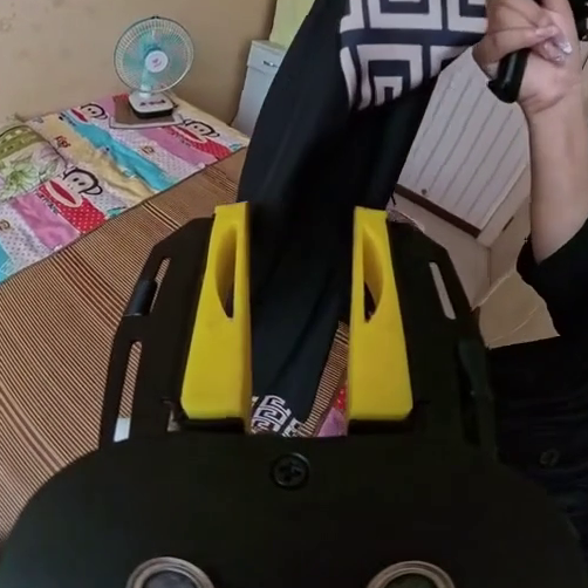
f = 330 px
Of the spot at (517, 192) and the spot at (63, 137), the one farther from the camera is the spot at (517, 192).
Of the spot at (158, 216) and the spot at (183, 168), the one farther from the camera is the spot at (183, 168).
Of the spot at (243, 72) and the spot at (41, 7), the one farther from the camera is the spot at (243, 72).
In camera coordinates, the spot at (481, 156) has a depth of 218 centimeters.
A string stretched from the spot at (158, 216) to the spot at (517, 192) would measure 264 centimeters.
